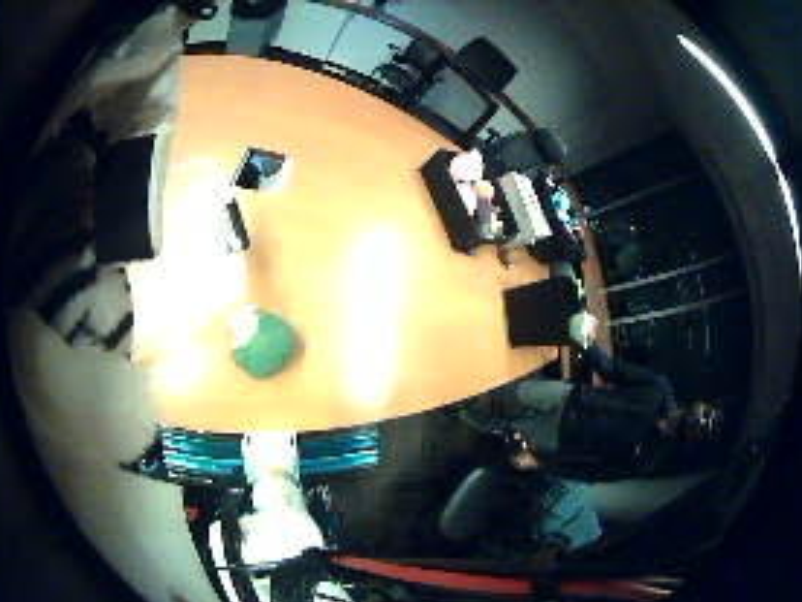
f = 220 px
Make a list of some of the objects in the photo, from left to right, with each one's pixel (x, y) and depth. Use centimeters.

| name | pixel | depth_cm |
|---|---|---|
| green round object | [271, 347] | 36.9 |
| pink object | [469, 167] | 79.2 |
| black office chair | [524, 152] | 144.1 |
| small black box | [539, 312] | 80.3 |

